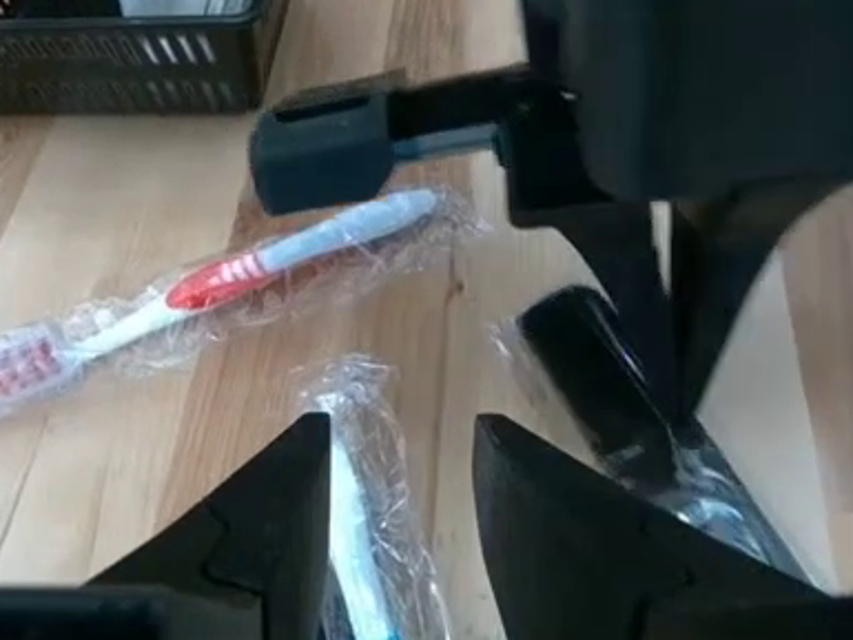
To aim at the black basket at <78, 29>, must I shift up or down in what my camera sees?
up
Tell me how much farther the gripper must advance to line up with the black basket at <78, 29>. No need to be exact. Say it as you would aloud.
sixteen centimetres
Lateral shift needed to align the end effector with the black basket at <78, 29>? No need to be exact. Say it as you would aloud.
left ten centimetres
